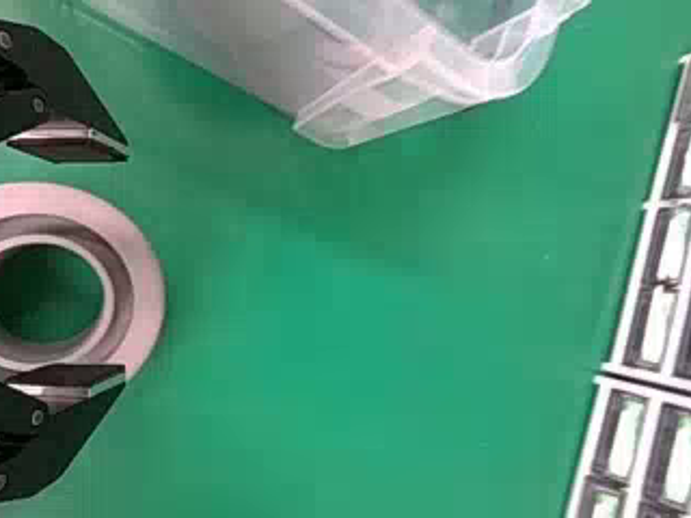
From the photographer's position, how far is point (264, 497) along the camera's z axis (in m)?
0.288

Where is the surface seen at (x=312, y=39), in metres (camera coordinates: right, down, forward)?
(-0.014, -0.092, 0.195)

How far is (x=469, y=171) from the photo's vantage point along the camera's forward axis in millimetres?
362

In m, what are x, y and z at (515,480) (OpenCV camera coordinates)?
(0.139, 0.182, 0.385)

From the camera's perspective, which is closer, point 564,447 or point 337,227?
point 337,227

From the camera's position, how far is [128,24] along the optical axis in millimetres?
242

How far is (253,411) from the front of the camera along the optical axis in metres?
0.285

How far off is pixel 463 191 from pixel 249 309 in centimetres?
18.6

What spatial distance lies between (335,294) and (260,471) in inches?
4.77

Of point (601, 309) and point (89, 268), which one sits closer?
point (89, 268)

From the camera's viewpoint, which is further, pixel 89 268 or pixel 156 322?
pixel 89 268

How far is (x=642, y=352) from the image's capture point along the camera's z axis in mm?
412

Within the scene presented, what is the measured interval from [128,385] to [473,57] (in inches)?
9.23

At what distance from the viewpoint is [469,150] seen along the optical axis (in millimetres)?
362

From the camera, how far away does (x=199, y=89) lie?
0.269m

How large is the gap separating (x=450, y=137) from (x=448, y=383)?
18.5 cm

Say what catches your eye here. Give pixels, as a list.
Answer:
- gray ring [141, 292]

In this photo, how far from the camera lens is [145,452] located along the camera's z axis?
0.838 feet
